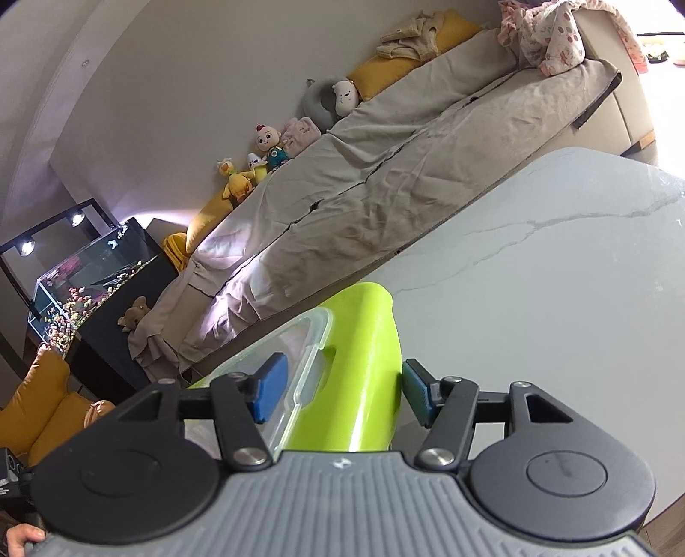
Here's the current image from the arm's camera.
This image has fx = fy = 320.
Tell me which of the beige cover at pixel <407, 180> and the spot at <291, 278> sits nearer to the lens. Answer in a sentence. The beige cover at pixel <407, 180> and the spot at <291, 278> differ in depth, and the closer of them is the beige cover at pixel <407, 180>.
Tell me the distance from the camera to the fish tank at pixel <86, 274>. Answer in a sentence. The photo places the fish tank at pixel <86, 274> at a depth of 4.7 ft.
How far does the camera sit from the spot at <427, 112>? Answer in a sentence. The distance between the lens and the spot at <427, 112> is 4.3 ft.
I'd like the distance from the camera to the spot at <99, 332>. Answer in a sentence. In this image, the depth of the spot at <99, 332> is roughly 4.2 ft.
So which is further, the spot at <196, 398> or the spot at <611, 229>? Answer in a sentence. Ranking the spot at <196, 398> and the spot at <611, 229> by depth, the farther comes out as the spot at <611, 229>.
